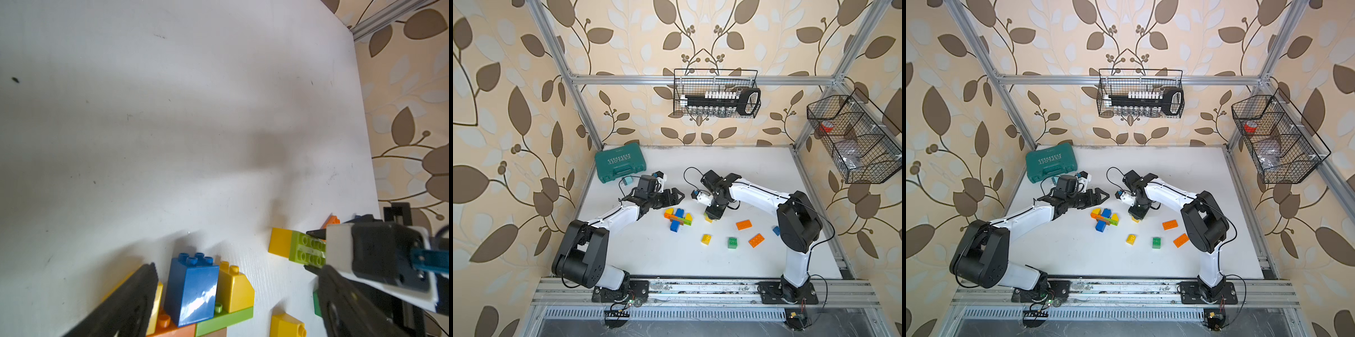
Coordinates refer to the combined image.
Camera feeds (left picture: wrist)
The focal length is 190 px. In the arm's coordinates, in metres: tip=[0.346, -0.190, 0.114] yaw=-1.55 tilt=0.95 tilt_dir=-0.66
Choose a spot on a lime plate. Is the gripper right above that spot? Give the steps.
Lime plate: at (307, 251)
Spot straight below the gripper: (165, 247)
Offset right in the picture ≈ 0.155 m
Offset up in the picture ≈ -0.014 m
Picture right, in the arm's axes = (cos(yaw), sin(yaw)) = (cos(-1.55), sin(-1.55)) = (0.021, -1.000)
Picture up, in the arm's axes = (-sin(yaw), cos(yaw)) = (1.000, 0.021)
Move = offset right × picture right + offset up × picture up = 0.155 × (0.021, -1.000) + (-0.014) × (1.000, 0.021) = (-0.011, -0.155) m
Target = tip + move = (0.346, -0.190) + (-0.011, -0.155) = (0.335, -0.345) m
Distance to move = √((-0.011)² + (-0.155)²) = 0.155 m
Lined up (within 0.02 m)? 0.155 ≥ 0.02, so no
